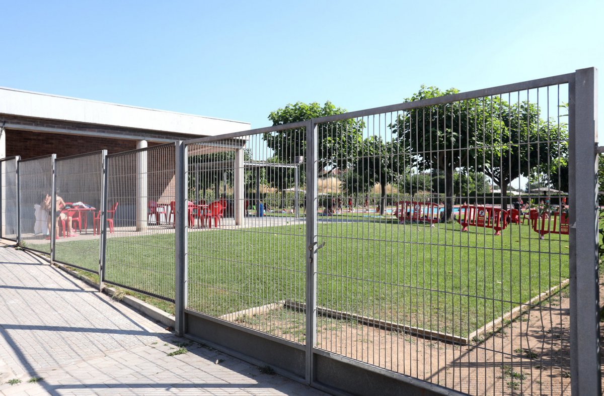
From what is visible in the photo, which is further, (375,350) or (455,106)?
(375,350)

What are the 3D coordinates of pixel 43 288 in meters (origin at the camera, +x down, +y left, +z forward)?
(1.49, 4.26, 7.34)

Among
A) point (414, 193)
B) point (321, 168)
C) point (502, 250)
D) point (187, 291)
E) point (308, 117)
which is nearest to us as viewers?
point (502, 250)

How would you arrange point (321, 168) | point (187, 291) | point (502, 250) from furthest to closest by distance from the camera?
point (187, 291) → point (321, 168) → point (502, 250)

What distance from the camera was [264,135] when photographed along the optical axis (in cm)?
444

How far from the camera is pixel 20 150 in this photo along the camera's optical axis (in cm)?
1795

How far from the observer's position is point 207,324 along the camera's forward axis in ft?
17.1

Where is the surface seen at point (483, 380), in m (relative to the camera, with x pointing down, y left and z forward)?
(1.51, -1.50, 3.70)

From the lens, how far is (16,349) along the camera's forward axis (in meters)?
4.92

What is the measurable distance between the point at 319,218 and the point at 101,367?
2646mm

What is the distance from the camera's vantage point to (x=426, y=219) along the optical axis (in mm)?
3271

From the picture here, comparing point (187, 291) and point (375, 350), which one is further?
point (187, 291)

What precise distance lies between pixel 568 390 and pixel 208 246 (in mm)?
3774

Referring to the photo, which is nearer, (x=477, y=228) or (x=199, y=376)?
(x=477, y=228)

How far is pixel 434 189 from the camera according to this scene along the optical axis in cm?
327

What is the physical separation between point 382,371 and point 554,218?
1.67m

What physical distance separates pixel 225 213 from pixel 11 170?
33.1 feet

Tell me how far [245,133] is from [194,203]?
132 cm

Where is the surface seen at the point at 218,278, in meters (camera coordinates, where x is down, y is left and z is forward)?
(0.95, 0.99, 5.30)

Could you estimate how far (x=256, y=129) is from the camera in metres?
4.46

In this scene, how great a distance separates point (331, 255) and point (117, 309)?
384 cm

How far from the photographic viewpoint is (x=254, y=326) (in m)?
4.85

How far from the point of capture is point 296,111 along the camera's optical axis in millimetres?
31859
